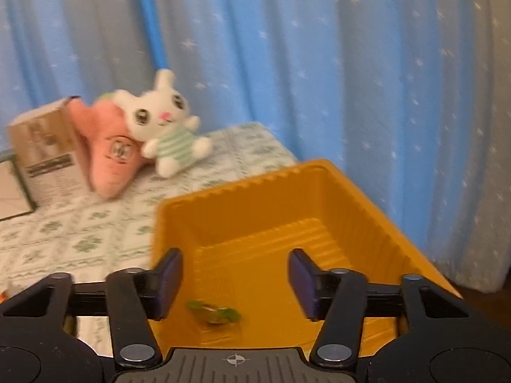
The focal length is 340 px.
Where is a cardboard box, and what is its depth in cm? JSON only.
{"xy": [52, 155], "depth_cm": 57.9}
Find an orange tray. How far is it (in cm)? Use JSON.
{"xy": [235, 234], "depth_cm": 39.6}
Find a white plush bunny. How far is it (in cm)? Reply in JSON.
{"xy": [157, 116], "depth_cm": 56.4}
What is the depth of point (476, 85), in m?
0.729
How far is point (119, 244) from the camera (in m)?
0.435
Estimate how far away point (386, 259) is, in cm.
25.1
